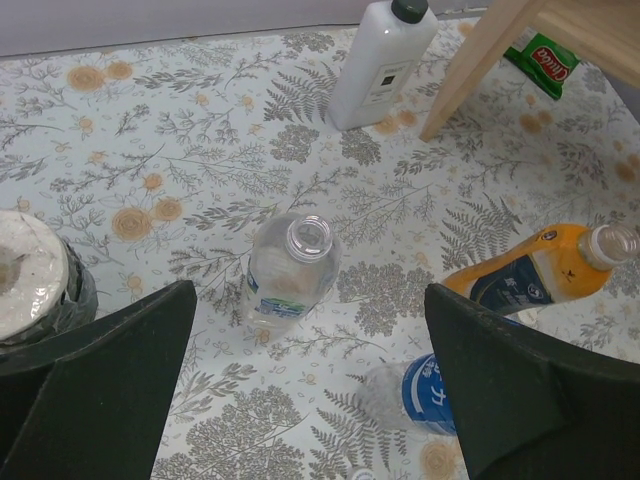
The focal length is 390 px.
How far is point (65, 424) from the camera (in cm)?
7.8
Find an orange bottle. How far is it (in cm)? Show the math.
Position in the image: (565, 262)
Endpoints: (535, 234), (551, 302)
Size in pixels = sqrt((551 - 535)^2 + (302 - 234)^2) = 70 px
True size: about 6.0 cm
Distance from the camera = focal length * true size / size in pixels = 390 * 6.0 / 70 = 33.4 cm
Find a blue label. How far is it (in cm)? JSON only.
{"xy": [425, 399], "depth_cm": 29.1}
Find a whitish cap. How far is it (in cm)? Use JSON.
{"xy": [34, 260], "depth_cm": 29.1}
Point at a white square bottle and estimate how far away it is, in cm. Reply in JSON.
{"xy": [396, 30], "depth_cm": 39.3}
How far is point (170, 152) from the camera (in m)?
0.463
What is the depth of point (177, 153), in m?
0.465
